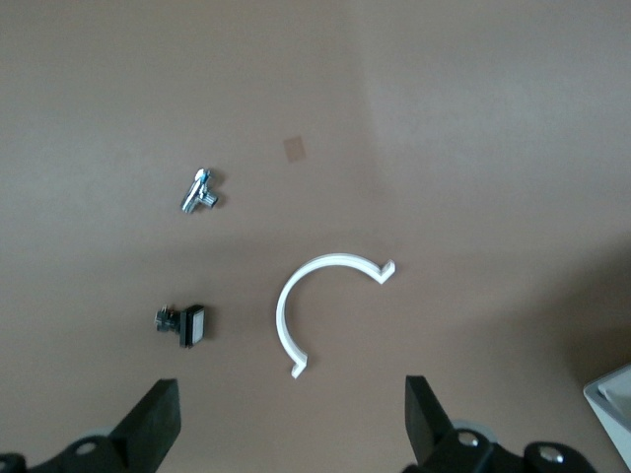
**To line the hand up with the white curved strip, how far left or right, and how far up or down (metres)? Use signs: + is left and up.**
-0.058, +0.007

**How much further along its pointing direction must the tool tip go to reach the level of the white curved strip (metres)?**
0.325

